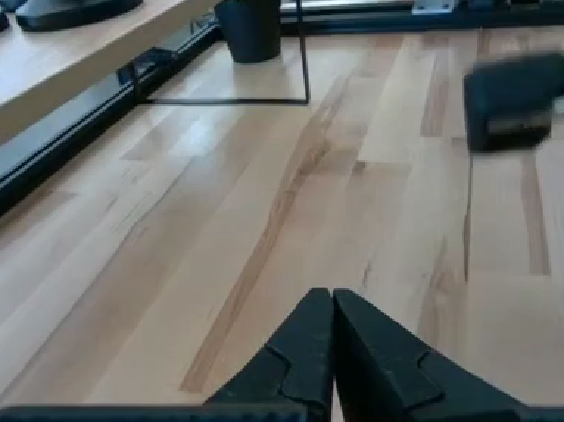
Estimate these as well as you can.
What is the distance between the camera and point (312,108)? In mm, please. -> 475 mm
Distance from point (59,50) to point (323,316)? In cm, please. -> 18.7 cm
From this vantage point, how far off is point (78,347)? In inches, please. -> 10.4 in
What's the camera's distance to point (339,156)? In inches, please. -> 15.5 in
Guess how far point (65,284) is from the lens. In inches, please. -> 12.3 in
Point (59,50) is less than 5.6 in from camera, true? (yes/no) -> No
